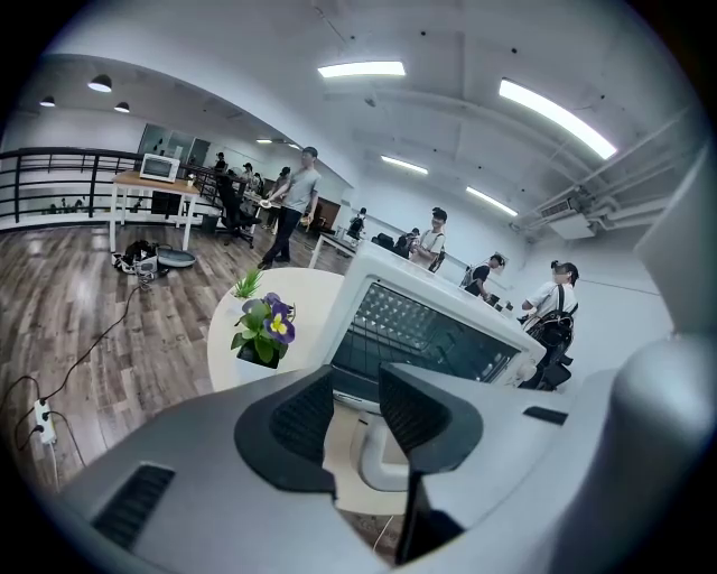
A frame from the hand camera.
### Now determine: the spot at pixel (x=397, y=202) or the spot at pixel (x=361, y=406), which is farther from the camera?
the spot at pixel (x=397, y=202)

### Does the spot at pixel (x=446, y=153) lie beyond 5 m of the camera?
no

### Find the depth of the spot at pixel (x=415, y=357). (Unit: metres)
0.48 m

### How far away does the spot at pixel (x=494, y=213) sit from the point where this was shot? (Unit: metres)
3.67 m

